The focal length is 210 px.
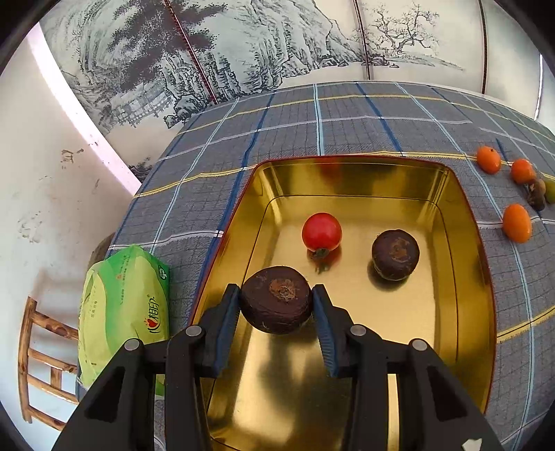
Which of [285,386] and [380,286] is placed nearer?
[285,386]

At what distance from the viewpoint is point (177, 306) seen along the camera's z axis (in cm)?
17.4

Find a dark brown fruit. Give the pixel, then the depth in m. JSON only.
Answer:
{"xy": [276, 298], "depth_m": 0.102}

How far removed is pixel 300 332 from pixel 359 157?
144mm

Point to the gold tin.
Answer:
(465, 222)

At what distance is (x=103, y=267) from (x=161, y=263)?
0.205 feet

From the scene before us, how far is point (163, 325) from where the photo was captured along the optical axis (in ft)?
0.491

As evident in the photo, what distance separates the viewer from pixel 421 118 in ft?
0.842

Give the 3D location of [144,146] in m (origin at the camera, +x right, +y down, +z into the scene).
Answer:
(-0.515, -0.350, 0.671)

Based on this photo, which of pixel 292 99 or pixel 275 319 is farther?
pixel 292 99

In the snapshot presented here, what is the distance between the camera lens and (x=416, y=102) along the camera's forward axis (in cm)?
29.3

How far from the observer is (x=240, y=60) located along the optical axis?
461 mm

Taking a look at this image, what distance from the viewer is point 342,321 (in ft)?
0.265

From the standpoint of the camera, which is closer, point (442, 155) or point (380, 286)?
point (380, 286)

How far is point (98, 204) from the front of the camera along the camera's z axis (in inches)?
25.88

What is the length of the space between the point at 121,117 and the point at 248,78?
0.489 m

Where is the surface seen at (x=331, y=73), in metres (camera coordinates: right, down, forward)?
(0.169, -0.493, 0.497)

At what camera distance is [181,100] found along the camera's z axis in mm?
545

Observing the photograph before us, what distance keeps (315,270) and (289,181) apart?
0.284 feet
